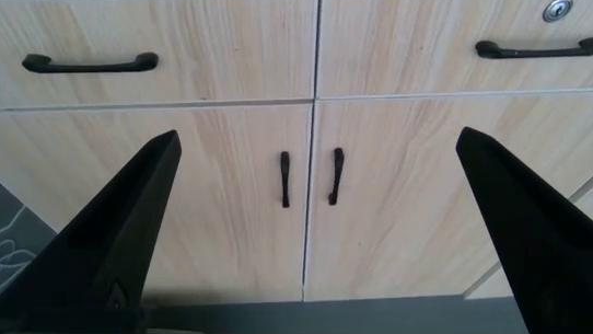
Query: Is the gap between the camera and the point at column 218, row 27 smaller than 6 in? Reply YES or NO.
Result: NO
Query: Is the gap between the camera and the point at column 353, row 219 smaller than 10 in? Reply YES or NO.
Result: NO
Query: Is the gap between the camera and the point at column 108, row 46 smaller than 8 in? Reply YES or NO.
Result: NO
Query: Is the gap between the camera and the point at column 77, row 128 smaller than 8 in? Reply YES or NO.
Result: NO
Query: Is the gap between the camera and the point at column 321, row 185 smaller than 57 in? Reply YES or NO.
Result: YES
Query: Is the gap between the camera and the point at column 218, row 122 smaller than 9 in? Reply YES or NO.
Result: NO
